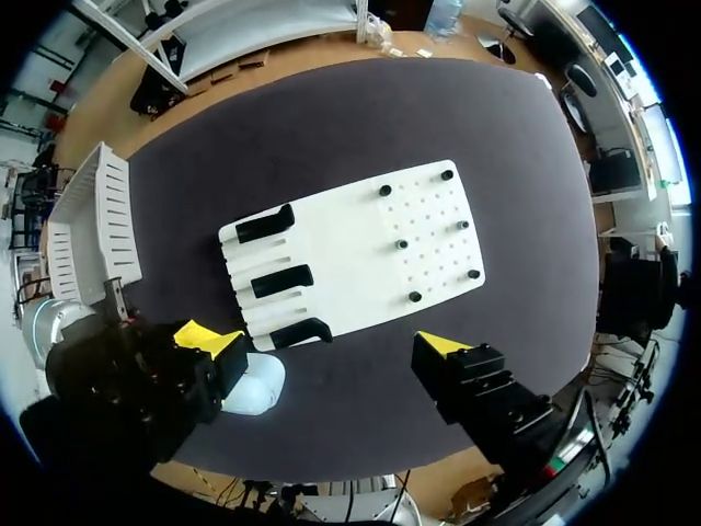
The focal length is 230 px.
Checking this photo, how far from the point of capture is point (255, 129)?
0.253 meters

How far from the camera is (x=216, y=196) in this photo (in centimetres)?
25.8

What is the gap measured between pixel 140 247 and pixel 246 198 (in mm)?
205

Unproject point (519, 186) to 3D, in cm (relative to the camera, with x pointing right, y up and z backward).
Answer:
(26.4, 9.9, -24.6)

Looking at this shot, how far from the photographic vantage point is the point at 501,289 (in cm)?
25.3

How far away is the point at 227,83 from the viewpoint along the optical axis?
0.963 m

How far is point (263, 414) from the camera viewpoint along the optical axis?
0.269 meters

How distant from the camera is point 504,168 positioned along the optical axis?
0.246 meters

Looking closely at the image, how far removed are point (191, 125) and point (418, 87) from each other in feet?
1.096

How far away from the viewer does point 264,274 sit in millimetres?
252

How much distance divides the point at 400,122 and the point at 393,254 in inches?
6.57

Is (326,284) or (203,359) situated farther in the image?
(326,284)

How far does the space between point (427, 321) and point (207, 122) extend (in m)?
0.401

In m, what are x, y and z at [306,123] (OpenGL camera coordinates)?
(-0.038, 0.163, -0.251)

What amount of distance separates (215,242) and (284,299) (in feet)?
0.371

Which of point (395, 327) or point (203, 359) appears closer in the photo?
point (203, 359)

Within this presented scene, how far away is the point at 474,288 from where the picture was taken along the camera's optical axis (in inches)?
10.00

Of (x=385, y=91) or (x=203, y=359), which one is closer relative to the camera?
(x=203, y=359)

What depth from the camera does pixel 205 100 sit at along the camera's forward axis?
0.970 m

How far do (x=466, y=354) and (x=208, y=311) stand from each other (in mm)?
291

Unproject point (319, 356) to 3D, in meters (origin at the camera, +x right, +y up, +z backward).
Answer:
(-0.021, -0.123, -0.263)
